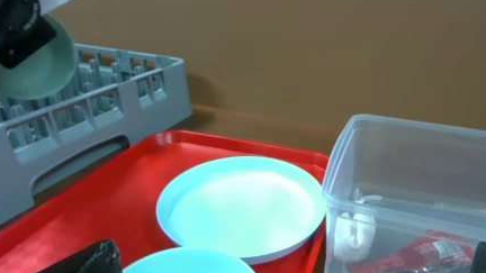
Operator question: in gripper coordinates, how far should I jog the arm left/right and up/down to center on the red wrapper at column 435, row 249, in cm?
Right: 10.9 centimeters, then down: 13.6 centimeters.
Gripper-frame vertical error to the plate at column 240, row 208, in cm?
Down: 18.7 centimeters.
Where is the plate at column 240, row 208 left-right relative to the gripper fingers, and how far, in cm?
Left: 6.5 centimeters.
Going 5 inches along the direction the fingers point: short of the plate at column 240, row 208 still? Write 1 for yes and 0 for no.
1
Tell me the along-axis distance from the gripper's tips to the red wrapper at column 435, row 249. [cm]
14.7 centimeters.
